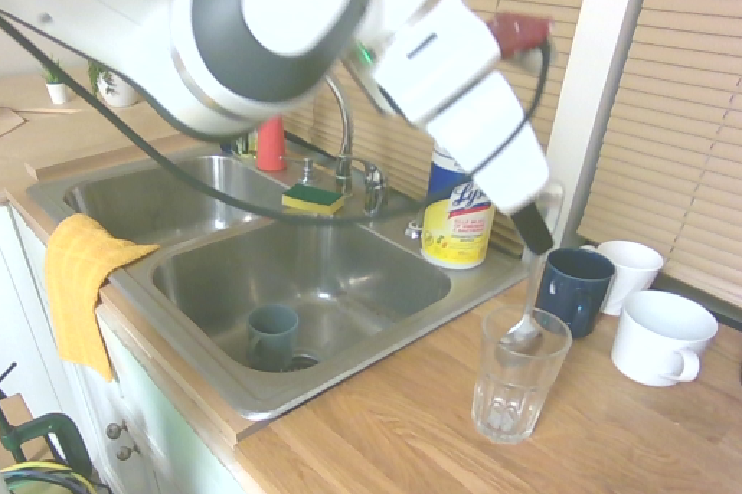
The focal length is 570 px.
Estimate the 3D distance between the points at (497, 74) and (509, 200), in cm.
7.2
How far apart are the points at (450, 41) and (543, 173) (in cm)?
9.3
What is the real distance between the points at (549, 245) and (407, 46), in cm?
20.3
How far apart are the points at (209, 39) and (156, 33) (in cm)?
8.8
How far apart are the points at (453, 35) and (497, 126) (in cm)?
5.6
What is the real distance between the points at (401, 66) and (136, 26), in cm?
17.9
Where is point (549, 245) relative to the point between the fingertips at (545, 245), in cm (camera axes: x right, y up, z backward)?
0.0, -0.1, 0.8
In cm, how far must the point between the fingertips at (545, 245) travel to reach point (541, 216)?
3.5
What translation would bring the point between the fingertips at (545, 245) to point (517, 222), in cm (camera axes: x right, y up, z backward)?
-3.1, 1.4, 2.5
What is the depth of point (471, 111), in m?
0.320
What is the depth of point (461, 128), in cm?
32.4
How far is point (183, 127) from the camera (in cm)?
40.8
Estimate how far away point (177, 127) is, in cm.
41.1
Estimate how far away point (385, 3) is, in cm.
33.7
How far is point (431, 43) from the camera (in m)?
0.326
